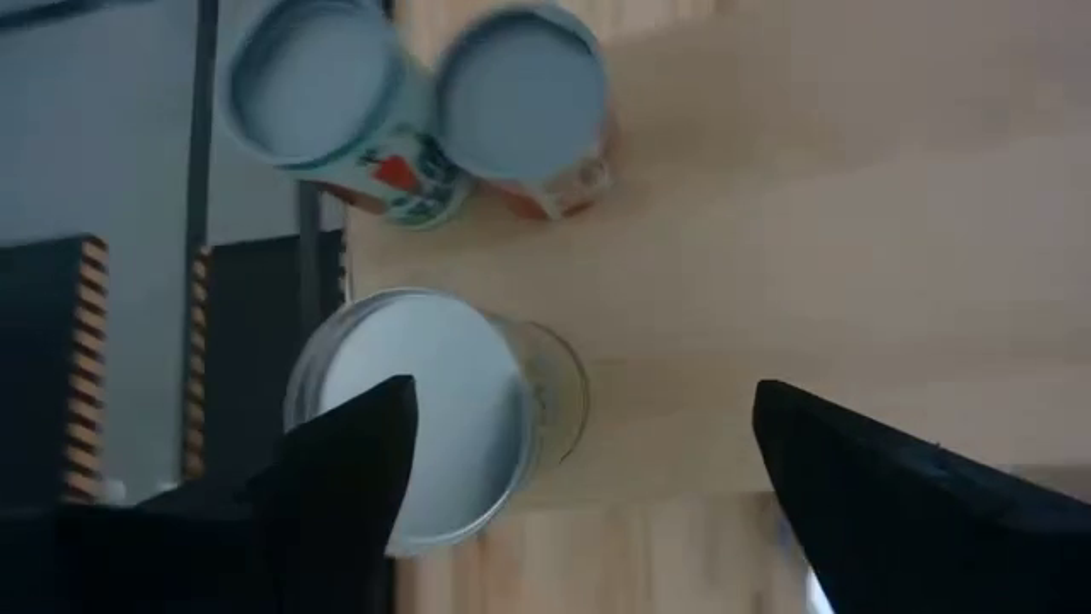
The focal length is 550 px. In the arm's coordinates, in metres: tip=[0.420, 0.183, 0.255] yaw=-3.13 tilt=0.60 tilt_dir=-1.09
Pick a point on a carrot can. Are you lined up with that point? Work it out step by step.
Carrot can: pixel (524, 118)
Where the gripper would land if lowered vertically: (664, 408)
Error right in the picture ≈ -0.039 m
Error up in the picture ≈ 0.101 m
Picture right, in the arm's axes = (cos(yaw), sin(yaw)) = (cos(-3.13), sin(-3.13)) = (-1.000, -0.012)
Picture up, in the arm's axes = (-sin(yaw), cos(yaw)) = (0.012, -1.000)
Move = error right * picture right + error up * picture up = -0.039 * (-1.000, -0.012) + 0.101 * (0.012, -1.000) = (0.040, -0.101) m
Goal = tip + move = (0.420, 0.183) + (0.040, -0.101) = (0.460, 0.082) m
Length of the move = sqrt(0.040^2 + (-0.101)^2) = 0.109 m
Lined up (within 0.02 m)? 0.109 >= 0.02, so no
